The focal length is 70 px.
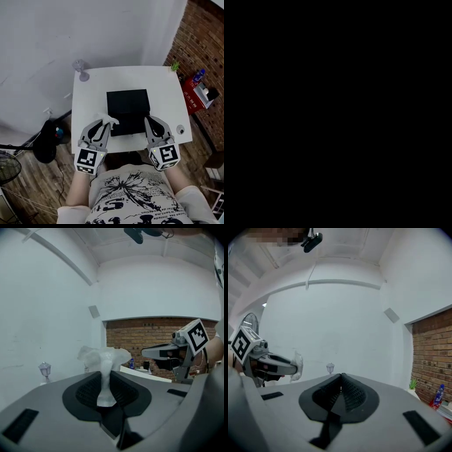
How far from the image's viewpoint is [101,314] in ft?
4.141

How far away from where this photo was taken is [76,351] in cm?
84.9

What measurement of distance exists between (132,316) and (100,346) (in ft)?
2.640

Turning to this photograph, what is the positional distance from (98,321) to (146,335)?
0.973 m

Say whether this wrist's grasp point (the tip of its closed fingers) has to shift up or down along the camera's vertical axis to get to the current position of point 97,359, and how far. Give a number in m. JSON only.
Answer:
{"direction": "up", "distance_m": 0.020}

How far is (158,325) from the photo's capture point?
1167 mm

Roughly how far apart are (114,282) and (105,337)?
1262 millimetres

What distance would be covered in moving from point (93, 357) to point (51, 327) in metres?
0.728

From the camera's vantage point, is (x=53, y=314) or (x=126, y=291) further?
(x=126, y=291)

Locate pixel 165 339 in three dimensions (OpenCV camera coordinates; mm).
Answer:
(1054, -12, 1140)

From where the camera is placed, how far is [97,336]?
123.7cm

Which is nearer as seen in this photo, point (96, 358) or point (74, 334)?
point (96, 358)

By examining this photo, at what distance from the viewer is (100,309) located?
4.022 ft

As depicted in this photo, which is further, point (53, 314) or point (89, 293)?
point (89, 293)

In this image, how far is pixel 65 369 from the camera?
25.76 inches

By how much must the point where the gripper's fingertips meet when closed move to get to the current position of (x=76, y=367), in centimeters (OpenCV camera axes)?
(-50.4, 35.2, 71.9)

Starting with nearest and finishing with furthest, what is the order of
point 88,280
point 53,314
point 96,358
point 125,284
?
point 96,358 < point 53,314 < point 88,280 < point 125,284

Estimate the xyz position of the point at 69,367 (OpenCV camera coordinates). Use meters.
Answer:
(-0.542, 0.357, 0.713)

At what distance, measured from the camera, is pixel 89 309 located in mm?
1123

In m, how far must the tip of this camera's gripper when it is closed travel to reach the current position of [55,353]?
0.748

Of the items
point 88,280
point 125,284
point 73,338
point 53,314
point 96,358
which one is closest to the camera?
point 96,358

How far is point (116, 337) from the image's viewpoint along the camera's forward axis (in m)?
1.391

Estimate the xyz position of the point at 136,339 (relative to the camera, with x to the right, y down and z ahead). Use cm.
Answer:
(48.3, -0.4, 128.9)

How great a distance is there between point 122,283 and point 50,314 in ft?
4.688

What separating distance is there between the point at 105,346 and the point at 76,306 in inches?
36.36

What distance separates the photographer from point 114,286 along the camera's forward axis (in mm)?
1192

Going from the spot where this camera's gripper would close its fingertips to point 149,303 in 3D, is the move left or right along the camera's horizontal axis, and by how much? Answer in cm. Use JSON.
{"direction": "right", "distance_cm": 70.9}
